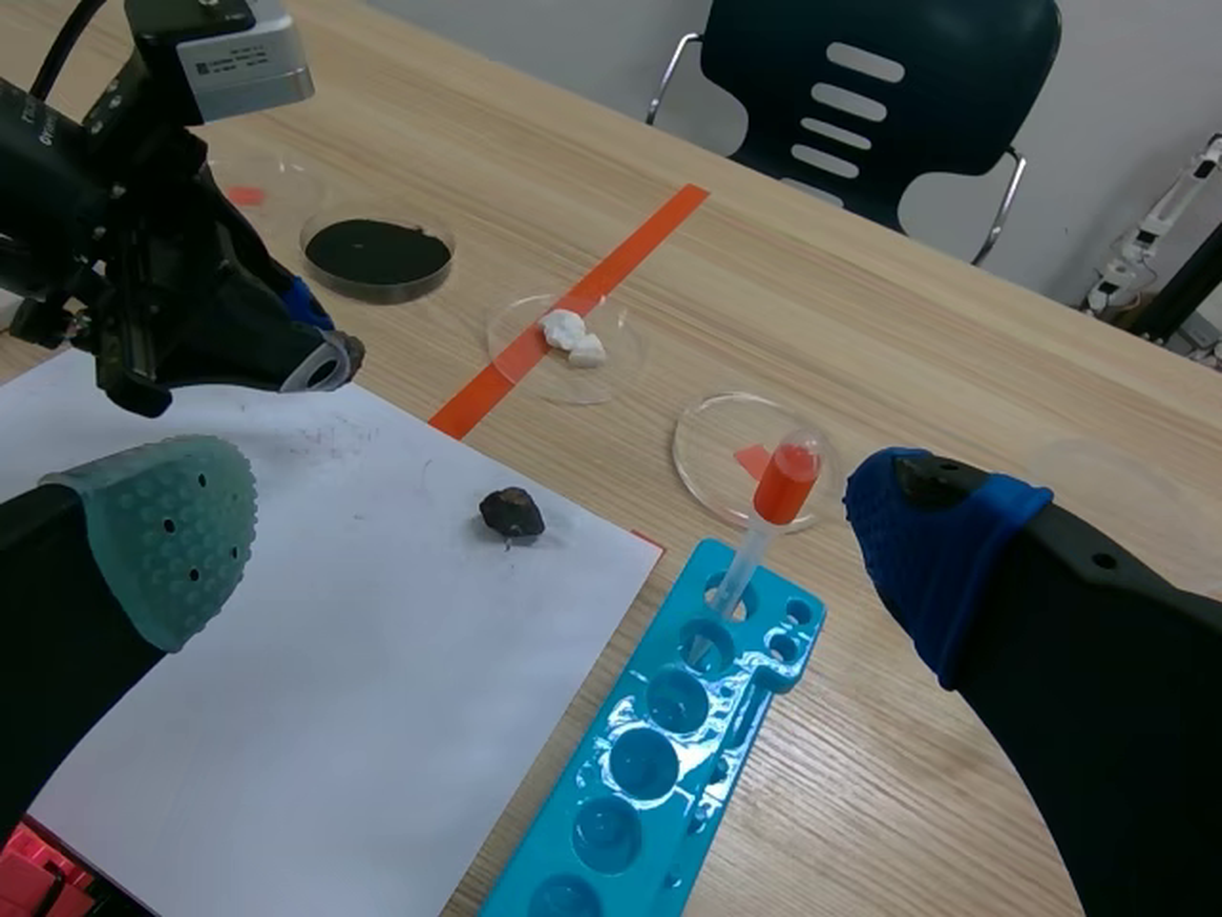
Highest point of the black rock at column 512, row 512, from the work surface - 2 cm
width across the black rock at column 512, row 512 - 2 cm
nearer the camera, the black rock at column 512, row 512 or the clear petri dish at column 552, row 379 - the black rock
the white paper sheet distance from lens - 31 cm
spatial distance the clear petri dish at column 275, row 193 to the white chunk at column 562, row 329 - 22 cm
